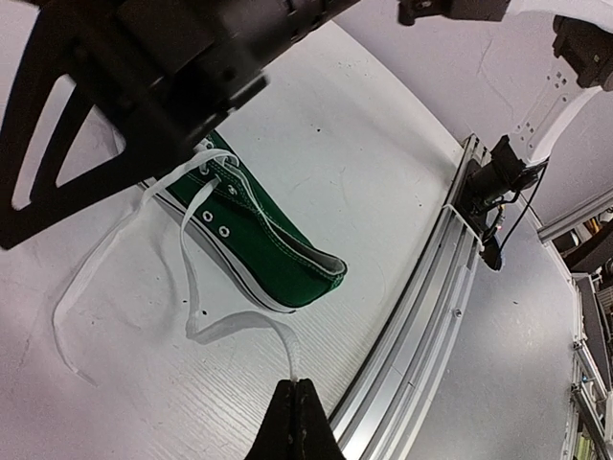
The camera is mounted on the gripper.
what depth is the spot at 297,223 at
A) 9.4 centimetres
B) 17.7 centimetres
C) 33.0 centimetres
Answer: C
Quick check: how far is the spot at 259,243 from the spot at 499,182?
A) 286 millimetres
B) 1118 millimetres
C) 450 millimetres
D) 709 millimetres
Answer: C
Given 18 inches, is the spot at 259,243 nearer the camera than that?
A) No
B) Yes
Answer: B
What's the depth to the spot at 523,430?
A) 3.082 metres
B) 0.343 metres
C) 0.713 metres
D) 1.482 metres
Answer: B
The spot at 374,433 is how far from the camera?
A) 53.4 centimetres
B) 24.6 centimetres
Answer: B
